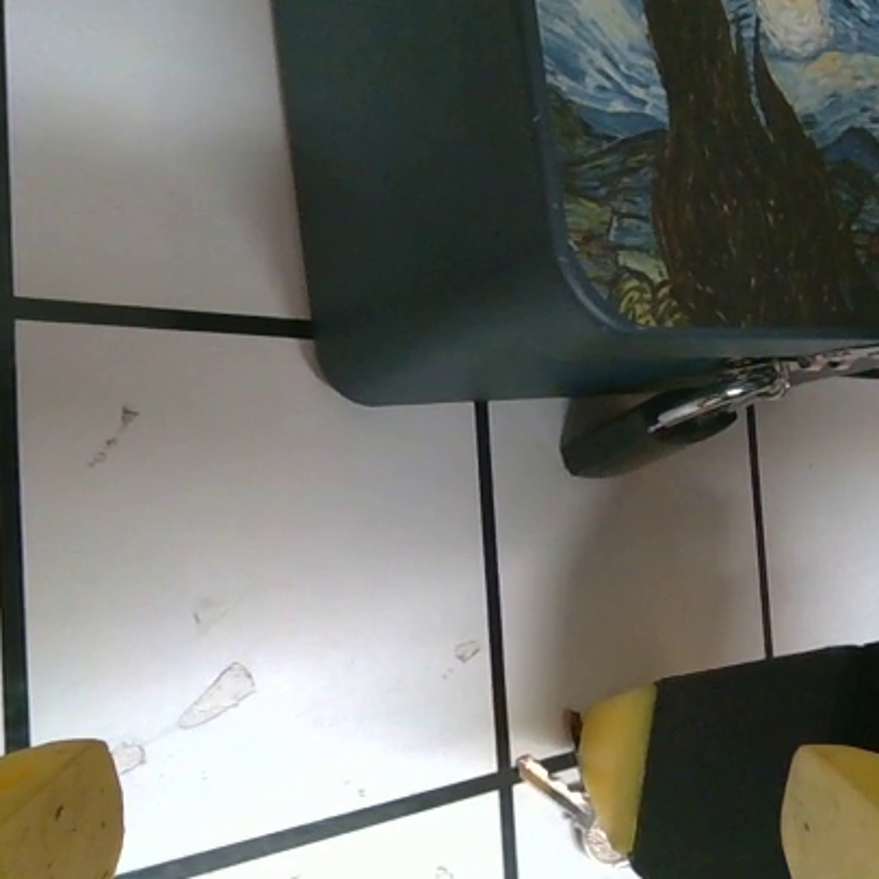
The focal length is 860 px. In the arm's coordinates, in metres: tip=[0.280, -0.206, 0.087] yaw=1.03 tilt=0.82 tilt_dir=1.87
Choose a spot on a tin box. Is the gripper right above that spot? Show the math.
Tin box: pixel (791, 146)
Where the gripper would land: (203, 702)
Error right in the picture ≈ 0.065 m
Error up in the picture ≈ 0.093 m
Picture right, in the arm's axes = (cos(yaw), sin(yaw)) = (cos(1.03), sin(1.03)) = (0.515, 0.857)
Picture up, in the arm's axes = (-sin(yaw), cos(yaw)) = (-0.857, 0.515)
Move = error right * picture right + error up * picture up = 0.065 * (0.515, 0.857) + 0.093 * (-0.857, 0.515) = (-0.046, 0.104) m
New position = tip + move = (0.280, -0.206) + (-0.046, 0.104) = (0.234, -0.102) m
Length of the move = sqrt((-0.046)^2 + 0.104^2) = 0.114 m
Lined up (within 0.02 m)? 0.114 >= 0.02, so no
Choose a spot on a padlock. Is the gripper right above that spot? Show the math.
Padlock: pixel (661, 423)
Where the gripper would land: (203, 702)
Error right in the picture ≈ 0.088 m
Error up in the picture ≈ 0.056 m
Picture right, in the arm's axes = (cos(yaw), sin(yaw)) = (cos(1.03), sin(1.03)) = (0.515, 0.857)
Picture up, in the arm's axes = (-sin(yaw), cos(yaw)) = (-0.857, 0.515)
Move = error right * picture right + error up * picture up = 0.088 * (0.515, 0.857) + 0.056 * (-0.857, 0.515) = (-0.003, 0.104) m
New position = tip + move = (0.280, -0.206) + (-0.003, 0.104) = (0.277, -0.102) m
Length of the move = sqrt((-0.003)^2 + 0.104^2) = 0.104 m
Lined up (within 0.02 m)? 0.104 >= 0.02, so no
